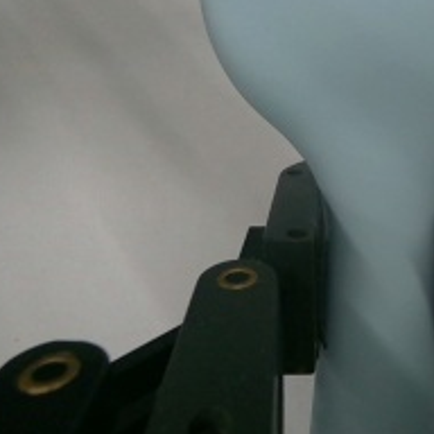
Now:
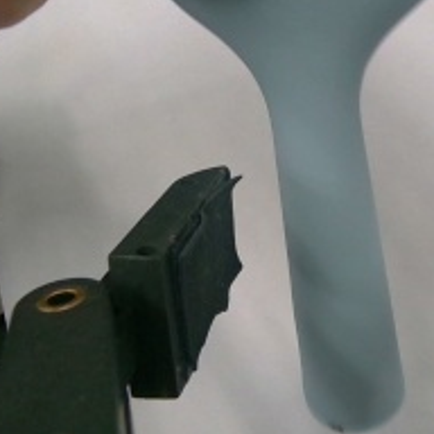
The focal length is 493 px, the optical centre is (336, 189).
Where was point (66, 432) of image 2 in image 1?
on the gripper
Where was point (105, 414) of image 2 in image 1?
on the gripper
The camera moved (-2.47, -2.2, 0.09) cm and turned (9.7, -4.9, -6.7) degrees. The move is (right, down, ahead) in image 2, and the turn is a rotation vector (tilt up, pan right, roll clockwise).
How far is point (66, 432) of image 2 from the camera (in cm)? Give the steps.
Match in image 1: it moves with the camera, so can't triangulate
Depth ≈ 4.8 cm
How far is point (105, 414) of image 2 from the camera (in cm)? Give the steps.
Match in image 1: it moves with the camera, so can't triangulate
Depth ≈ 5.0 cm
